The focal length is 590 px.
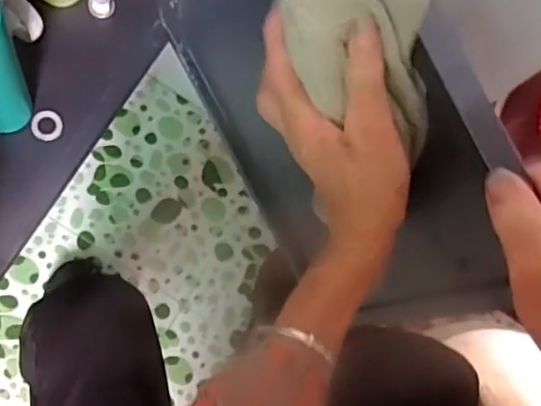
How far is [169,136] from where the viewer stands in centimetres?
101.8

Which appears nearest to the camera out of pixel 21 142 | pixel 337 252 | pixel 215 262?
pixel 337 252

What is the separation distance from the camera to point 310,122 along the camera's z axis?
1.219 ft

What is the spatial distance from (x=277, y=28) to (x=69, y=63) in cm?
41.7

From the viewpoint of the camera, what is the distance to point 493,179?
1.121ft

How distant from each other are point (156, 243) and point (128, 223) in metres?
0.06

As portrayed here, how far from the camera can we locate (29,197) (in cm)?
66.3

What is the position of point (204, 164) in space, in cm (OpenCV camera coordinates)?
(-11.8, -5.9, 102.0)

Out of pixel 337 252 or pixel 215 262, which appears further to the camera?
pixel 215 262

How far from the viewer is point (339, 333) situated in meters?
0.37

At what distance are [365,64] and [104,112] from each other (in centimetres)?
42.8

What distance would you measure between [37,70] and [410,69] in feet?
1.59

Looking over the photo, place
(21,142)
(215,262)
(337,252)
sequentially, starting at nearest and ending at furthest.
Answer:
(337,252), (21,142), (215,262)

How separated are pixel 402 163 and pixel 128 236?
0.67 m

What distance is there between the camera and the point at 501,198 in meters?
0.34

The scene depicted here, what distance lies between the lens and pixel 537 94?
113.2 cm

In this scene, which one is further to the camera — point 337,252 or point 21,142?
point 21,142

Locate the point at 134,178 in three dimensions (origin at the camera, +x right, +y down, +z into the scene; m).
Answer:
(-0.233, -0.036, 0.989)

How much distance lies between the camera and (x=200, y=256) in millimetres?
976

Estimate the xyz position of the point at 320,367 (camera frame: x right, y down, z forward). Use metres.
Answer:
(0.030, 0.102, 0.354)

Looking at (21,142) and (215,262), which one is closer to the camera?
(21,142)

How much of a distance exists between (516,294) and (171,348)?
684 mm

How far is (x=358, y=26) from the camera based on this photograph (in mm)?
354
